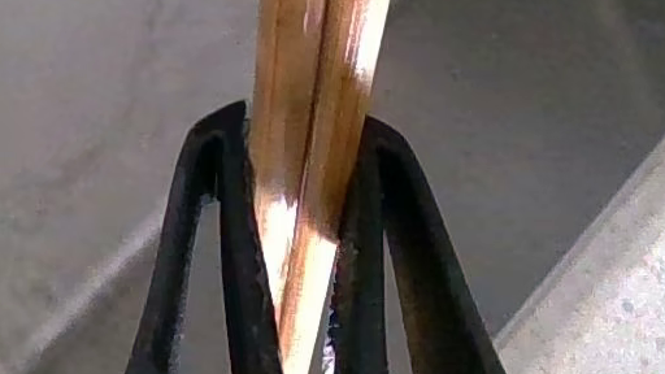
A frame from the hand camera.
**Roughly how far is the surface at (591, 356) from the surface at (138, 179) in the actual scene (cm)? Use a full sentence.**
A string stretched from the surface at (591, 356) to the surface at (138, 179) would measure 23.0 cm.

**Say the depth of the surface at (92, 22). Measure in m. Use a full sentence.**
From the viewpoint of this photo, the surface at (92, 22) is 0.387 m away.

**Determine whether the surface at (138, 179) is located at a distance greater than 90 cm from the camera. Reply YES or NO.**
NO

